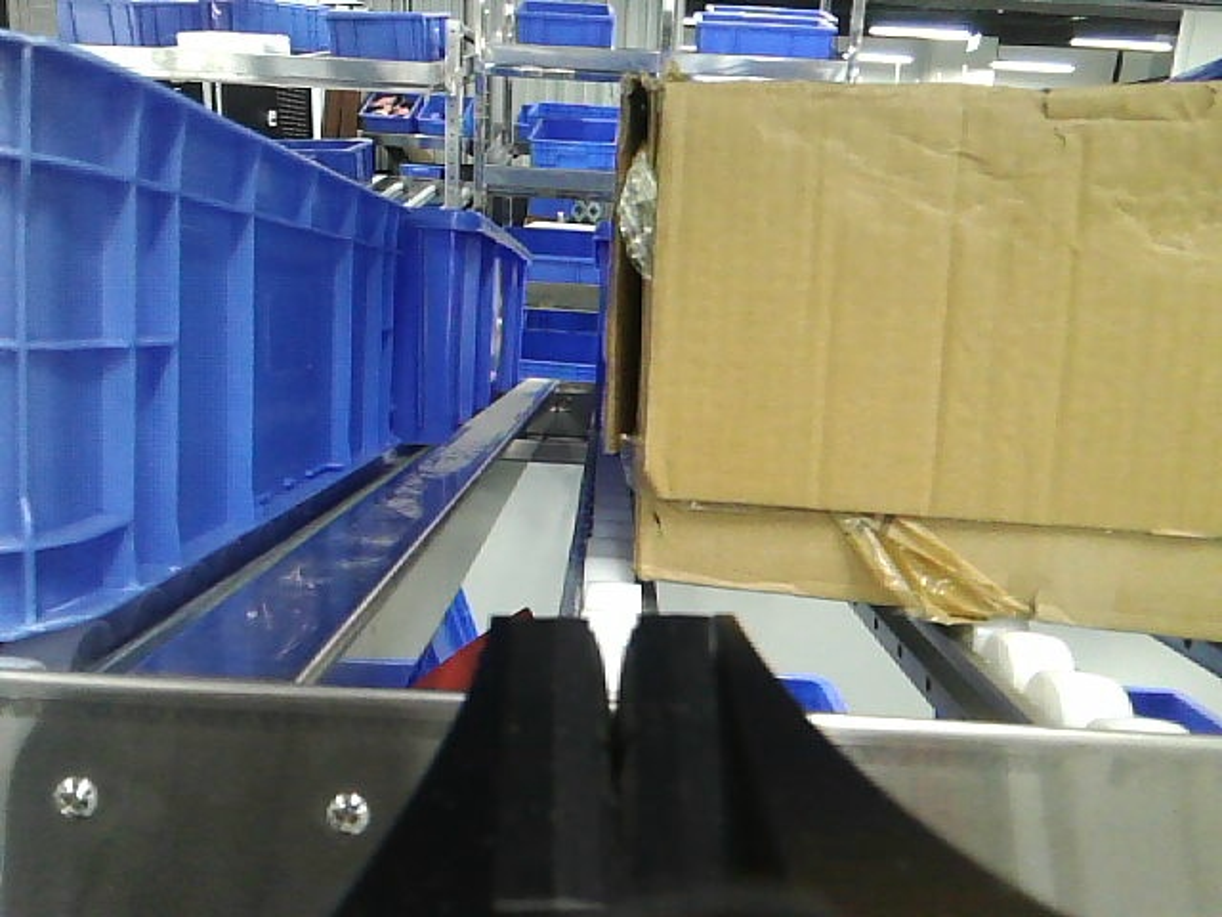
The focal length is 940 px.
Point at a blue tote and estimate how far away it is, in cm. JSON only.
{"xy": [193, 325], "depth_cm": 32.5}
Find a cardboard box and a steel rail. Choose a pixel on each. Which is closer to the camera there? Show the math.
Cardboard box: at (915, 306), depth: about 33.4 cm
Steel rail: at (193, 786), depth: about 18.8 cm
Compare the depths: 18.8 < 33.4
Closer to the camera: steel rail
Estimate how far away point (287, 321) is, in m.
0.42
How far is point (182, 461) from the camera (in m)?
0.33
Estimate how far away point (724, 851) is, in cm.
7.8
